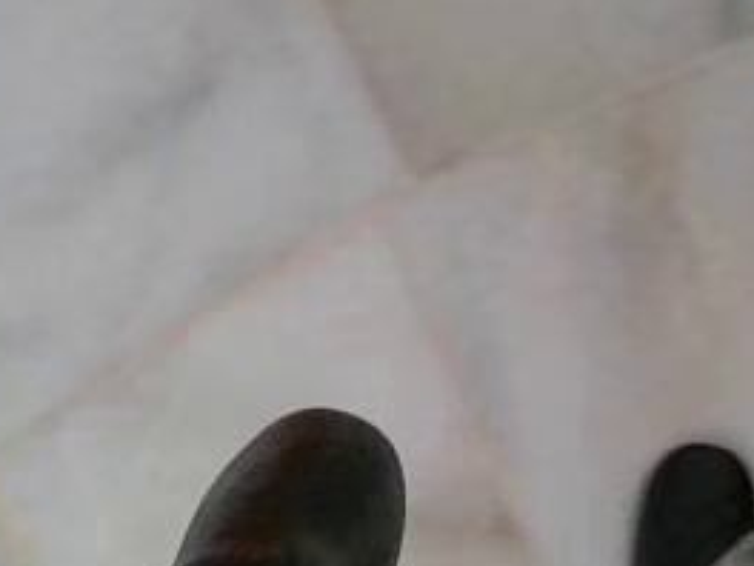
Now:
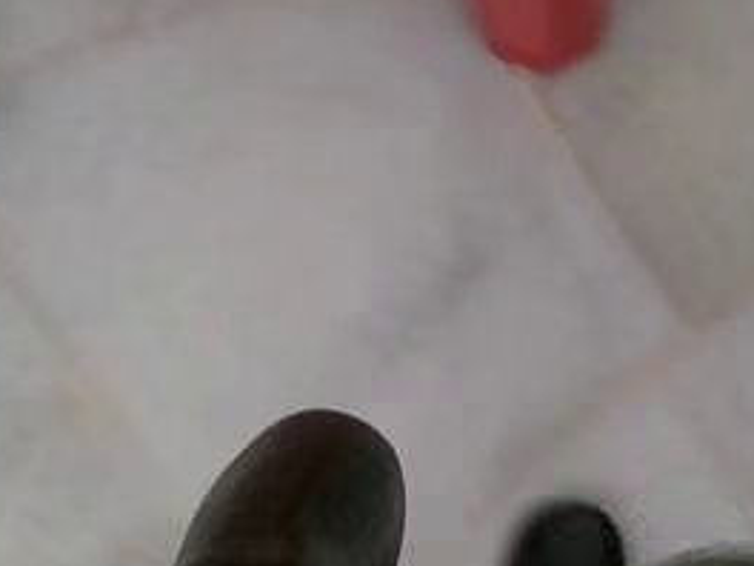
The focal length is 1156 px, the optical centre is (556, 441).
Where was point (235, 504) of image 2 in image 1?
on the gripper
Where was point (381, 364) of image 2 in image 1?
[98, 173]
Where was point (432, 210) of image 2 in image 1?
[168, 25]
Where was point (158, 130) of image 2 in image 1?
out of view
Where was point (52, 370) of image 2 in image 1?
out of view
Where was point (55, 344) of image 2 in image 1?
out of view
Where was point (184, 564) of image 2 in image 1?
on the gripper
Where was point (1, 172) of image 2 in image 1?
out of view
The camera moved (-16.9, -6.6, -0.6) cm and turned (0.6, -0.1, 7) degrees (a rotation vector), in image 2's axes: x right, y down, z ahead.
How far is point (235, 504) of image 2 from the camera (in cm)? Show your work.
In image 1: it moves with the camera, so can't triangulate
Estimated depth ≈ 8.7 cm
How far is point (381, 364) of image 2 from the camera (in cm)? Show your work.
In image 1: (98, 173)
Lens distortion: small
Without the rotation = (98, 173) rotated by (-0.6, 0.1, -7) degrees = (73, 243)
Parallax in x = 73 - 381 = -308 px
Pixels from centre = 73 - 556 = -483 px
Depth = (focal length · move right - pixels from centre · move ahead) / parallax = (1156 · (-16.9) - (-483) · (-0.6)) / (-308) = (-19536.4 - 289.8) / (-308) = -19826.2 / (-308) = 64.4 cm
